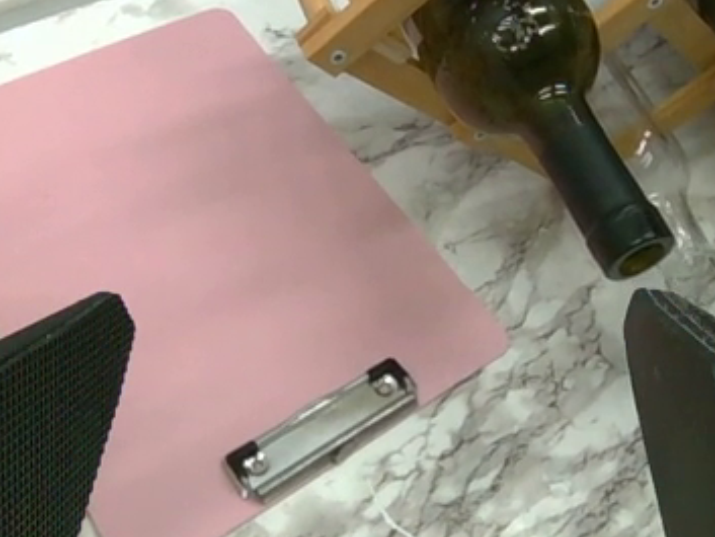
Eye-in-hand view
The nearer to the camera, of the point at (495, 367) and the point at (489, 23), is the point at (489, 23).
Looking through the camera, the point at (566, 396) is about 17.7 inches away.
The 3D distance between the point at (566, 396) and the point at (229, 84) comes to 11.1 inches.
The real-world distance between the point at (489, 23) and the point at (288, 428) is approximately 8.3 inches.
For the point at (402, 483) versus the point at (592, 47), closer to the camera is the point at (592, 47).
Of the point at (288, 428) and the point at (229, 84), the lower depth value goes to the point at (288, 428).
